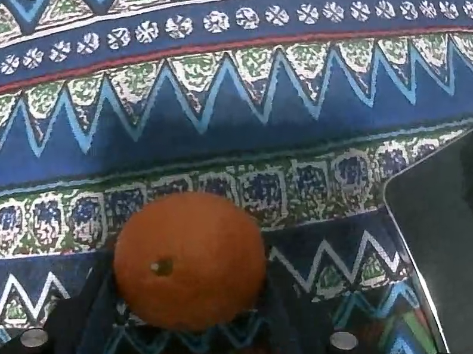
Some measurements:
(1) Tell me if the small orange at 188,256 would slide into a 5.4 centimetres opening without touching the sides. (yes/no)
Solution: Yes
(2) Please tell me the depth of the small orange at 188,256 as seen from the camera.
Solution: 9.2 centimetres
